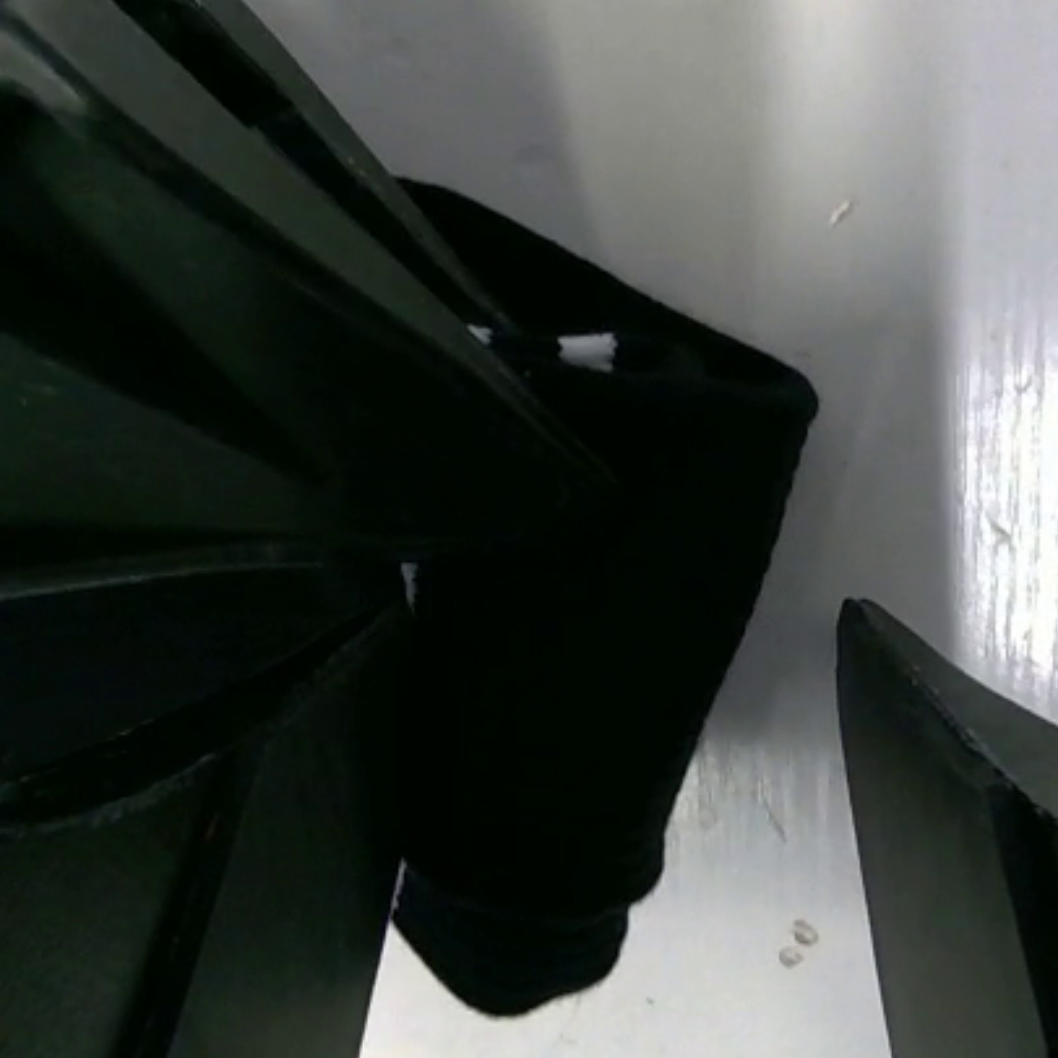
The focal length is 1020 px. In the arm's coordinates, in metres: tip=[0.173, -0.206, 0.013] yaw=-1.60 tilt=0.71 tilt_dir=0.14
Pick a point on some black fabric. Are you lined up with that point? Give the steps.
Black fabric: at (582, 644)
Spot straight below the gripper: (638, 617)
Error right in the picture ≈ -0.004 m
Error up in the picture ≈ 0.002 m
Picture right, in the arm's axes = (cos(yaw), sin(yaw)) = (cos(-1.60), sin(-1.60)) = (-0.029, -1.000)
Picture up, in the arm's axes = (-sin(yaw), cos(yaw)) = (1.000, -0.029)
Move = error right × picture right + error up × picture up = -0.004 × (-0.029, -1.000) + 0.002 × (1.000, -0.029) = (0.002, 0.004) m
Target = tip + move = (0.173, -0.206) + (0.002, 0.004) = (0.175, -0.202) m
Length of the move = √(0.002² + 0.004²) = 0.004 m
Lined up (within 0.02 m)? 0.004 < 0.02, so yes
